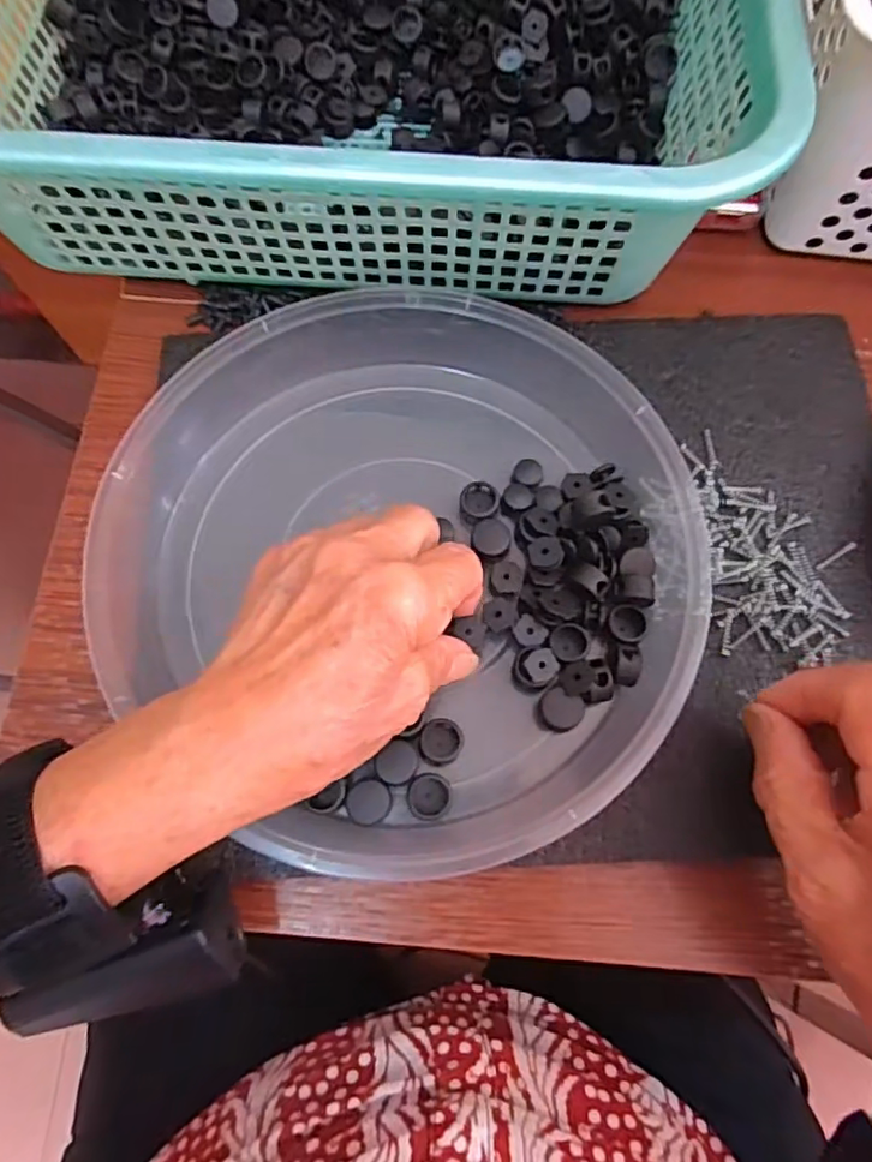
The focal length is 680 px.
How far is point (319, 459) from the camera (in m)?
0.257
